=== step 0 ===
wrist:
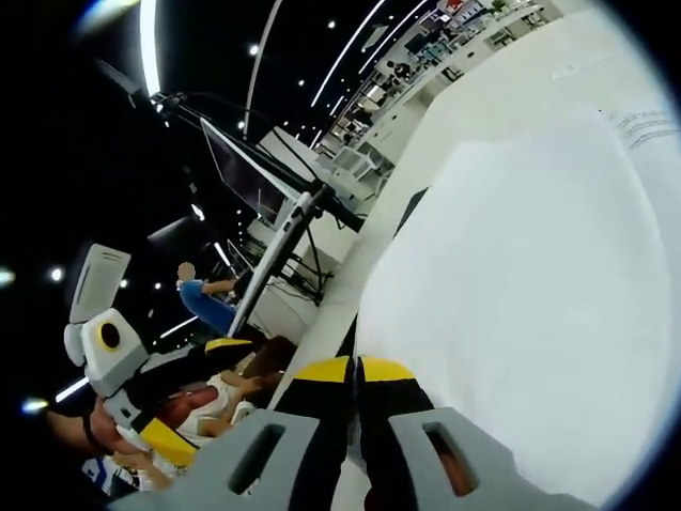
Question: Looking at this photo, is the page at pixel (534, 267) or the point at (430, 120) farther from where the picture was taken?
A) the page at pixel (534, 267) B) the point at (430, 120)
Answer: B)

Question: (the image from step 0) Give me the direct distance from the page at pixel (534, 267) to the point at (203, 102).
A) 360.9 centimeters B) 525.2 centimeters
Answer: A)

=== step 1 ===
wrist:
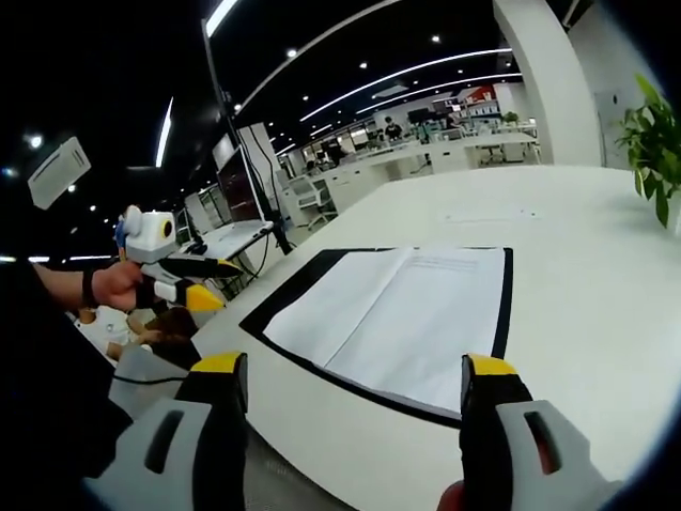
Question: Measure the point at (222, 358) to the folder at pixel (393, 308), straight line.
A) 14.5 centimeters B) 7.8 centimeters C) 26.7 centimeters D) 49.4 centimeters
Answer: C)

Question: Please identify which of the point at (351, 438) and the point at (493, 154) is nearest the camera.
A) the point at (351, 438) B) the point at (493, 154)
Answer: A)

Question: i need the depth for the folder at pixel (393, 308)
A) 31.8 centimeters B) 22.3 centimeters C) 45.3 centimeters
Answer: A)

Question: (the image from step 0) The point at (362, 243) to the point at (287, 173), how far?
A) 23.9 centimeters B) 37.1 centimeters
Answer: A)

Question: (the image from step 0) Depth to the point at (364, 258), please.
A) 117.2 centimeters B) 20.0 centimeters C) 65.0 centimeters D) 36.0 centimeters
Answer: D)

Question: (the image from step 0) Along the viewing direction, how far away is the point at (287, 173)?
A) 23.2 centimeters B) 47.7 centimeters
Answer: B)

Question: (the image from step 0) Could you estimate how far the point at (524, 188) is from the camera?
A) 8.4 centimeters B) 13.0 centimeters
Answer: B)

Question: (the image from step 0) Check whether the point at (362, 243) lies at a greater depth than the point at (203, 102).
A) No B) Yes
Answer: A)

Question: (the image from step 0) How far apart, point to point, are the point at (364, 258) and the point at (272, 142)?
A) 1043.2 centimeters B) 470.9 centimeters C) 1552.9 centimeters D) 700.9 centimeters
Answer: B)

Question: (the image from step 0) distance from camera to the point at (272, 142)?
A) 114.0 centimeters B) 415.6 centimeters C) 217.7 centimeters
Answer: B)

